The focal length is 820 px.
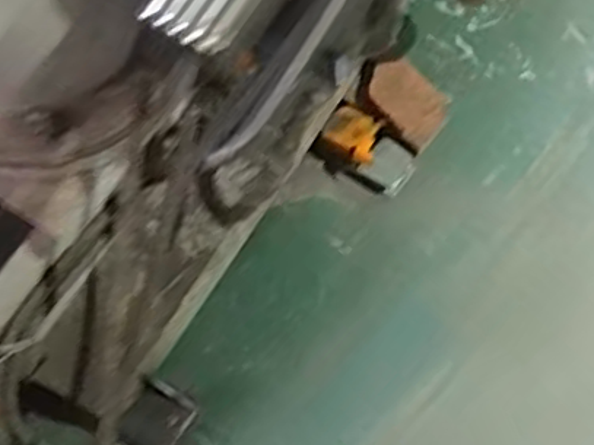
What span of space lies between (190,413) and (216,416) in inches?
2.56

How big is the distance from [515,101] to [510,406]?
0.613 metres

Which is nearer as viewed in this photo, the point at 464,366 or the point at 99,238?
the point at 99,238

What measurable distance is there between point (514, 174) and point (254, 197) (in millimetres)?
742

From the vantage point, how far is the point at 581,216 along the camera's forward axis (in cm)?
157.7

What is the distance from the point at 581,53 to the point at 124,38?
1.111m

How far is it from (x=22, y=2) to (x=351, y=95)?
97.0 cm

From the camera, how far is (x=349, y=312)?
1.509m

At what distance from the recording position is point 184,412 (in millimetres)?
1453

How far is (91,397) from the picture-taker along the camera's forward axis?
53.66 inches

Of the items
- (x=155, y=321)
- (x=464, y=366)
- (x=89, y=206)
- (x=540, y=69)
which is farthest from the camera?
(x=540, y=69)

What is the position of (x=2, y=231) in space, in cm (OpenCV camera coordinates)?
(-36.4, 1.1, 100.4)

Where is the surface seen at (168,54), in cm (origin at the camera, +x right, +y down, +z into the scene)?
(-14.9, -19.5, 95.2)

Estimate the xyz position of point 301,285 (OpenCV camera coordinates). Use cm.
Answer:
(0.8, 12.0, 155.5)

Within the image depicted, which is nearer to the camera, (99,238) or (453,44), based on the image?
(99,238)

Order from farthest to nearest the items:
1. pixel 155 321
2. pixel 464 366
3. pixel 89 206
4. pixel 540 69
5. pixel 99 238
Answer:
1. pixel 540 69
2. pixel 464 366
3. pixel 155 321
4. pixel 99 238
5. pixel 89 206

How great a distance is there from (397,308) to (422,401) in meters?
0.178

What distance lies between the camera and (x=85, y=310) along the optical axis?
1.261 metres

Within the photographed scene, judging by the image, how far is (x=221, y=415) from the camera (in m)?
1.501

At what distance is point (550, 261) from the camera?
1546 millimetres

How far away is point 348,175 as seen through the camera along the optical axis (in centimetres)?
159.5

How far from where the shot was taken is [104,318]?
129.6 centimetres
